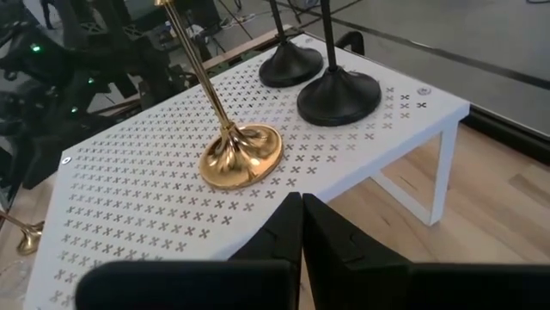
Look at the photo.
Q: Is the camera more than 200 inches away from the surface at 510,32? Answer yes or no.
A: No
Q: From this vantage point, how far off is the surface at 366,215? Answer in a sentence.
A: The camera is 12.7 inches from the surface at 366,215.
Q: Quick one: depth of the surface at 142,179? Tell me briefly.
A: Depth: 9.0 inches.
